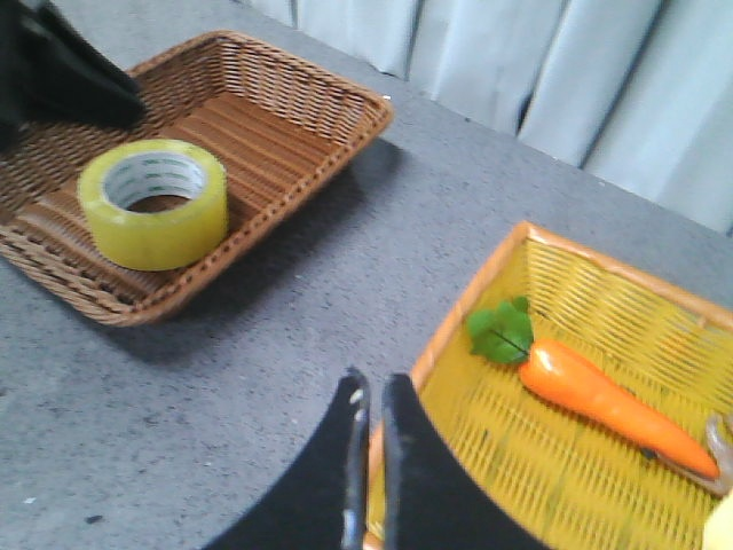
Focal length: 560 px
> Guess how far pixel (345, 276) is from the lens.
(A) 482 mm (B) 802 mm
A
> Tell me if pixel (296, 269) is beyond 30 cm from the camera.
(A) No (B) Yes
B
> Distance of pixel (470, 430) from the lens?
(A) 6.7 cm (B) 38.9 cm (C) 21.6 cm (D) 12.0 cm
B
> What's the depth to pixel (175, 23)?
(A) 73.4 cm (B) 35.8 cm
A
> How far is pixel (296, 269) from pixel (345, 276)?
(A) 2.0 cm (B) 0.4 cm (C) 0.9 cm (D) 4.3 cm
D
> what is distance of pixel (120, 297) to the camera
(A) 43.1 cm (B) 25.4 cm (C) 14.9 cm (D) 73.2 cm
A
